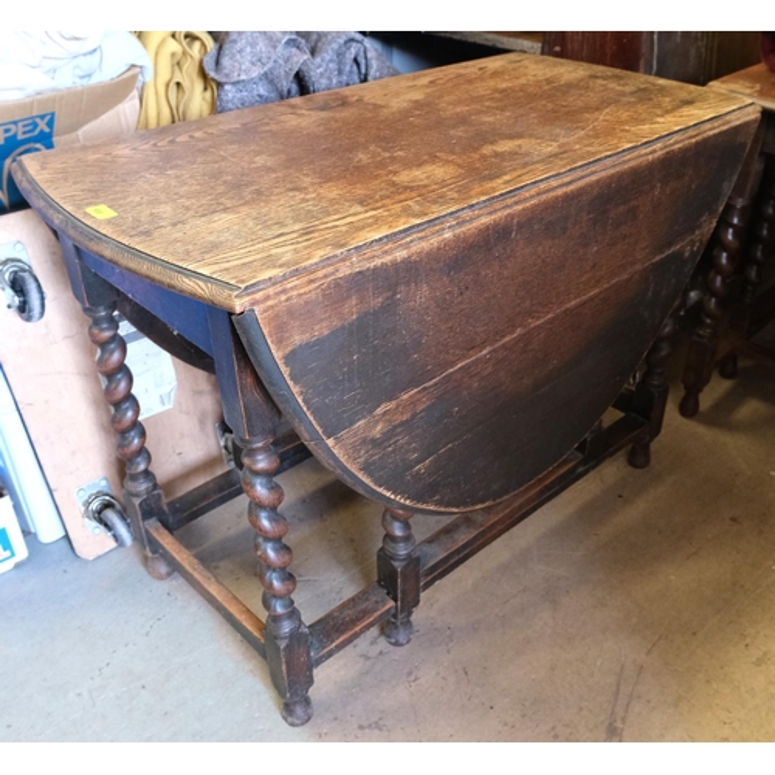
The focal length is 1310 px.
In the real world, the longest dimension of the table top near column 343, row 166 is about 1.08 meters.
Looking through the camera, the table top near column 343, row 166 is about 2.02 meters away.
Looking through the camera, the dark wooden panel near column 495, row 329 is about 1.99 meters away.
